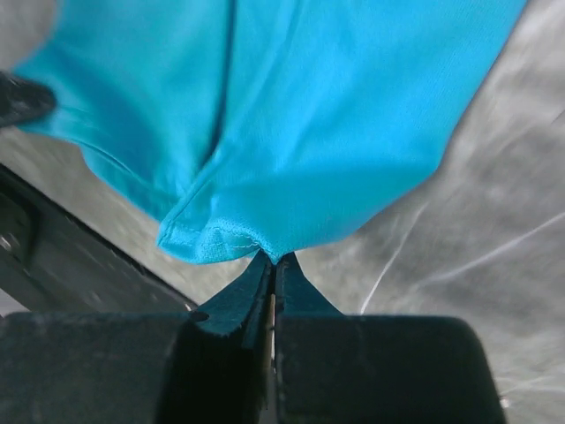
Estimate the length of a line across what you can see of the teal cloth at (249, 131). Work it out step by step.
Real span ≈ 21.5 cm
Edges: (30, 131), (451, 131)
Span in pixels = 451 − 30 = 421 px
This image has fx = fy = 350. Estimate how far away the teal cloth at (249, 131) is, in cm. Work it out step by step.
Distance from the camera = focal length × real span / span in pixels = 350 × 21.5 / 421 = 17.9 cm
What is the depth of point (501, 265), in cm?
16.8
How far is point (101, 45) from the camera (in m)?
0.199
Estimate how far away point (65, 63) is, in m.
0.198
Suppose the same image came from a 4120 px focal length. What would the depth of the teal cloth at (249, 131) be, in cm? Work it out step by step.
Distance from the camera = focal length × real span / span in pixels = 4120 × 21.5 / 421 = 210.4 cm
